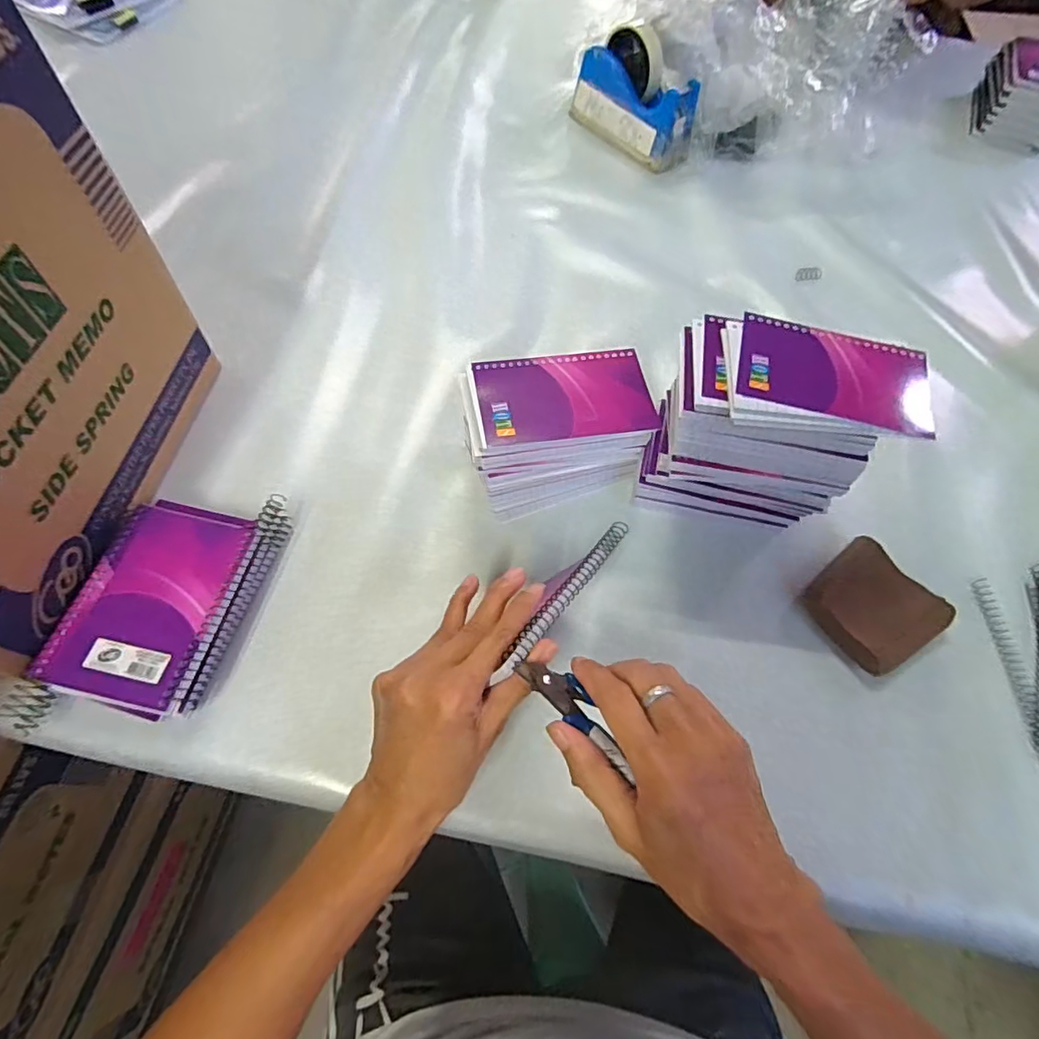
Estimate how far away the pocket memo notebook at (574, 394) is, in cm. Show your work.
Endpoints: (475, 409), (648, 388)
True span ≈ 13.0 cm
Span in the image = √((648 − 475)² + (409 − 388)²) = 174 px
Focal length ≈ 550 px
Distance from the camera = focal length × true span / span in the image = 550 × 13.0 / 174 = 41.1 cm
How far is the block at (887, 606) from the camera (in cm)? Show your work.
Endpoints: (828, 562), (919, 652)
True span ≈ 10.0 cm
Span in the image = √((919 − 828)² + (652 − 562)²) = 128 px
Distance from the camera = focal length × true span / span in the image = 550 × 10.0 / 128 = 43.0 cm
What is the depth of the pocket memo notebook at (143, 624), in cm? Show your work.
Endpoints: (202, 512), (93, 699)
True span ≈ 14.7 cm
Span in the image = √((202 − 93)² + (699 − 512)²) = 216 px
Distance from the camera = focal length × true span / span in the image = 550 × 14.7 / 216 = 37.4 cm
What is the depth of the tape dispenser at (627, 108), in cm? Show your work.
Endpoints: (582, 54), (692, 130)
True span ≈ 16.5 cm
Span in the image = √((692 − 582)² + (130 − 54)²) = 134 px
Distance from the camera = focal length × true span / span in the image = 550 × 16.5 / 134 = 67.7 cm
